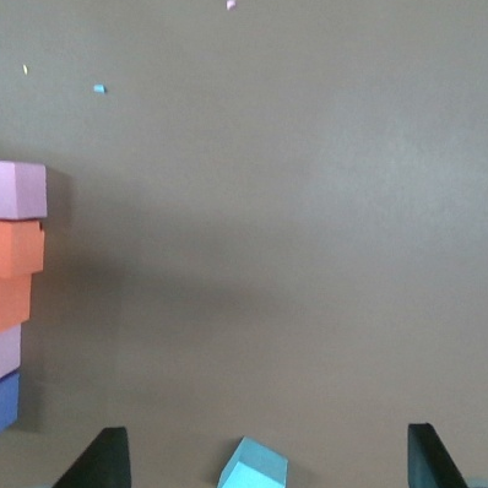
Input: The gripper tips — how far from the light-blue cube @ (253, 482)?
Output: The light-blue cube @ (253, 482) is located 41.3cm from the end effector's fingertips.
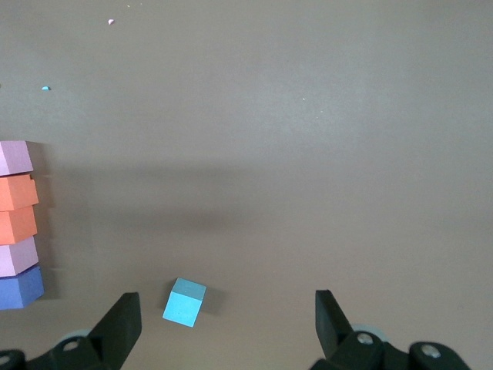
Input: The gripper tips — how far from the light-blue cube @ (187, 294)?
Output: The light-blue cube @ (187, 294) is located 44.0cm from the end effector's fingertips.
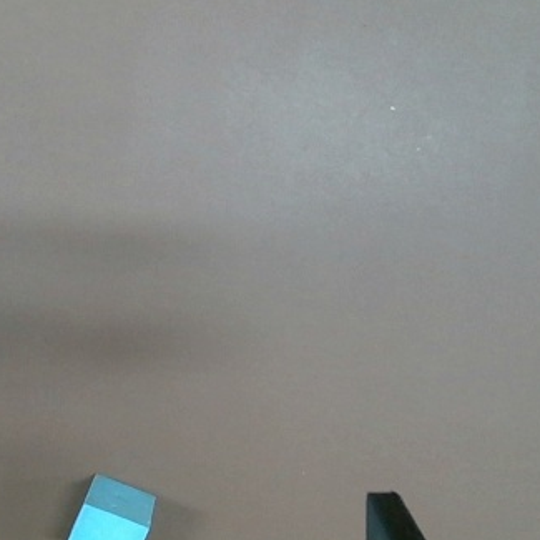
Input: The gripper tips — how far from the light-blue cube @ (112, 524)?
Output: The light-blue cube @ (112, 524) is located 43.4cm from the end effector's fingertips.
